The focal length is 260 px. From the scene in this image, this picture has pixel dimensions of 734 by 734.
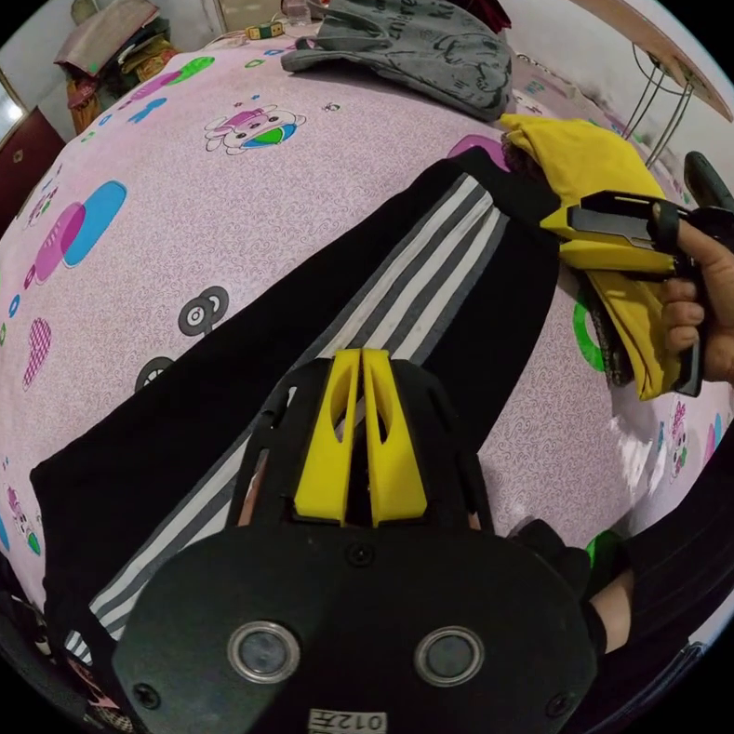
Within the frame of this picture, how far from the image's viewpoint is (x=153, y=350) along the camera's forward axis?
0.696 feet

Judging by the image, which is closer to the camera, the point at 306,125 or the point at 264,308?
the point at 264,308

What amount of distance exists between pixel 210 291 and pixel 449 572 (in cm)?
27.4

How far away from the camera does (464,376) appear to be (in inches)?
9.03

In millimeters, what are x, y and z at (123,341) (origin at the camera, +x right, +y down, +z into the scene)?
(-267, -24, 209)

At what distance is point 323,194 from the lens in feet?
0.813

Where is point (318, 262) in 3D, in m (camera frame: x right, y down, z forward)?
(-0.045, -0.098, 0.232)

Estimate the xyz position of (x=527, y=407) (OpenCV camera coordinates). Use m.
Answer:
(0.163, 0.042, 0.236)

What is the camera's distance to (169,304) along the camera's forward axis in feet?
0.718

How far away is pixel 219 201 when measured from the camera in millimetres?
238

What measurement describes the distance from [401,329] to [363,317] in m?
0.035

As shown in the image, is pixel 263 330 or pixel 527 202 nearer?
pixel 263 330

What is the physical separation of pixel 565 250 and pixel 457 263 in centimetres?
15.1

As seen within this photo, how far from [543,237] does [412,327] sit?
0.705 feet

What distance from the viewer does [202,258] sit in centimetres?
22.7

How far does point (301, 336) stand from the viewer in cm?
22.0

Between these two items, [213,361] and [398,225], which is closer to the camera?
[213,361]

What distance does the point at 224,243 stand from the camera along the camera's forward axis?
0.757ft

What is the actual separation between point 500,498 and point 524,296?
0.210 m

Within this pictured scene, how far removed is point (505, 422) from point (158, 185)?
1.717 ft

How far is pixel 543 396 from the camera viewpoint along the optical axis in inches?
9.41
